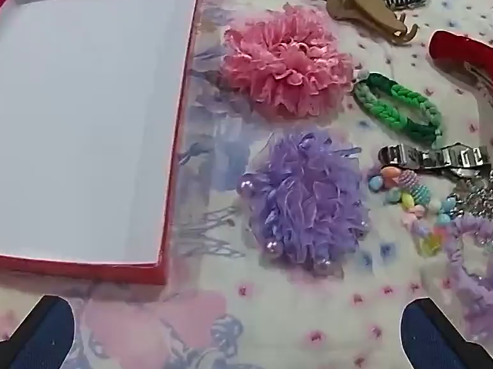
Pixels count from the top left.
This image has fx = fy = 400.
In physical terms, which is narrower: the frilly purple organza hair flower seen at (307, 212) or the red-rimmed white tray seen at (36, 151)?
The frilly purple organza hair flower
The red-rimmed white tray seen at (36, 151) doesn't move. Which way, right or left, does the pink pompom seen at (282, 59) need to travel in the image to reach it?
Left
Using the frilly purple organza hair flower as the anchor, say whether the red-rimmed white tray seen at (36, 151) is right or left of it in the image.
Left
